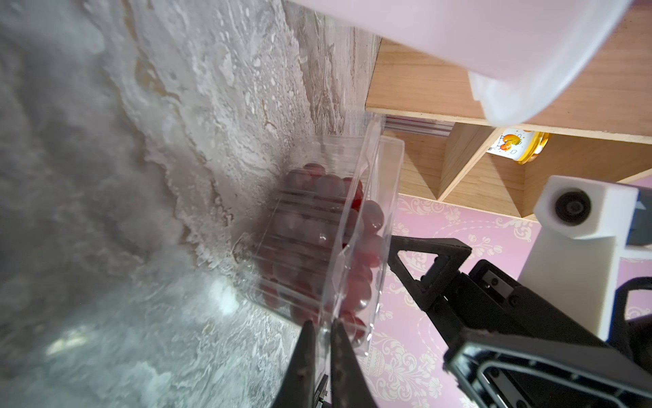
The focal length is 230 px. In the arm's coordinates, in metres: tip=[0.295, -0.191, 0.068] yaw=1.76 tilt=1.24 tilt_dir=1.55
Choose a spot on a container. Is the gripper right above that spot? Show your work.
Container: pixel (524, 46)
Going straight down, the gripper lands at: (212, 286)
Gap right in the picture ≈ 0.041 m
Gap up in the picture ≈ 0.091 m
Picture right, in the arm's axes = (cos(yaw), sin(yaw)) = (cos(1.76), sin(1.76)) = (-0.188, 0.982)
Picture up, in the arm's axes = (-sin(yaw), cos(yaw)) = (-0.982, -0.188)
Move = gap right · picture right + gap up · picture up = 0.041 · (-0.188, 0.982) + 0.091 · (-0.982, -0.188) = (-0.097, 0.023) m
Goal = tip + move = (0.295, -0.191) + (-0.097, 0.023) = (0.198, -0.168) m
Distance to move = √((-0.097)² + 0.023²) = 0.100 m
Lined up (within 0.02 m)? 0.100 ≥ 0.02, so no
